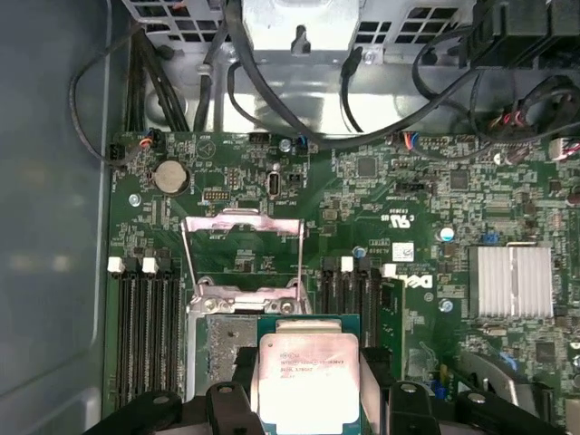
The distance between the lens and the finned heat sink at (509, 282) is 21cm.
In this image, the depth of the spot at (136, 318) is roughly 22cm.
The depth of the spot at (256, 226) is 22cm.
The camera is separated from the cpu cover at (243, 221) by 22cm.
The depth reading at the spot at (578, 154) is 23cm.
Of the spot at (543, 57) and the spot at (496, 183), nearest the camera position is the spot at (543, 57).
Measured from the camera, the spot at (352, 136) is 23cm away.
